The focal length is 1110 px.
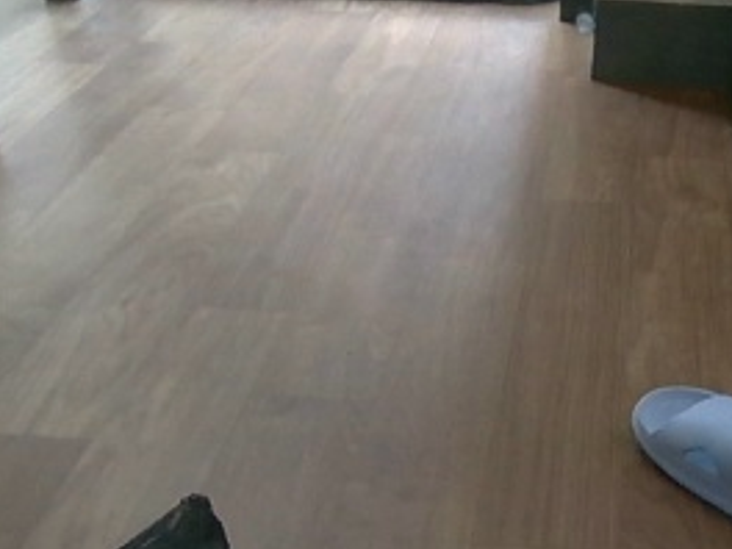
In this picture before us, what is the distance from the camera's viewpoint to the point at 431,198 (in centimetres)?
120.8

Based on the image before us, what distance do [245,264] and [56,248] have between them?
212 mm

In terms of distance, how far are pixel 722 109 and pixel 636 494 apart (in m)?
0.71

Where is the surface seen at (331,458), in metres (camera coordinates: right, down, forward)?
(-0.024, 0.140, 0.853)

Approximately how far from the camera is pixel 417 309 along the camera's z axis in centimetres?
101.8

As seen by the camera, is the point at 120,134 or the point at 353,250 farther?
the point at 120,134

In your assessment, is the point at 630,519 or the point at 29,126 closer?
the point at 630,519

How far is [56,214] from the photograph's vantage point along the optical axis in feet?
4.17

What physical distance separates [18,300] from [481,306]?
1.448ft

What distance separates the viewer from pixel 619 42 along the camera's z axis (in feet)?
4.56

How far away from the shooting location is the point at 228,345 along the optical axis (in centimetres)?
100.5

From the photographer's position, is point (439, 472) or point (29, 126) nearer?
point (439, 472)

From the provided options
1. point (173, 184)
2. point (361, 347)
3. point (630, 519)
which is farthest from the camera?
point (173, 184)

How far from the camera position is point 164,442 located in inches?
35.25

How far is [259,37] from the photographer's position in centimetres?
170.7

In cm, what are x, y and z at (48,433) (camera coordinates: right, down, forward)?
(-24.4, 12.6, 92.2)

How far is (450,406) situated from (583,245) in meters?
0.28

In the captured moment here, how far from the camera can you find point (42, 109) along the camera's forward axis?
1.54 metres

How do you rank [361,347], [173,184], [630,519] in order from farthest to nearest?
[173,184] → [361,347] → [630,519]

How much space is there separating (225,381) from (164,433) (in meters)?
0.08

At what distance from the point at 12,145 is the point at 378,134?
44.8 centimetres

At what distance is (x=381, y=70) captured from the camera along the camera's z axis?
155.1 cm

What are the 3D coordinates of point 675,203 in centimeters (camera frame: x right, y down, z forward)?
(32.5, -7.5, 113.5)
